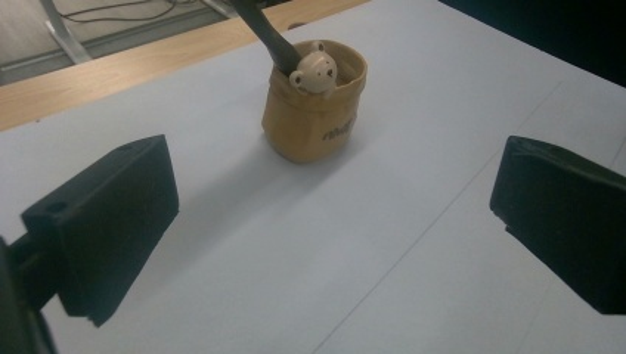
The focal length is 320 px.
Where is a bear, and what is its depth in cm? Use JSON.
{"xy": [315, 71], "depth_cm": 21.1}
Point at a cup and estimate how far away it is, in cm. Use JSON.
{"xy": [313, 123], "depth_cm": 24.8}
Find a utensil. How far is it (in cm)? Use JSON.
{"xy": [266, 34], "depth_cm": 20.2}
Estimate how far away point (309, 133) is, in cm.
25.6
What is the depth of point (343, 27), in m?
0.456
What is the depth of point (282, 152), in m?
0.280
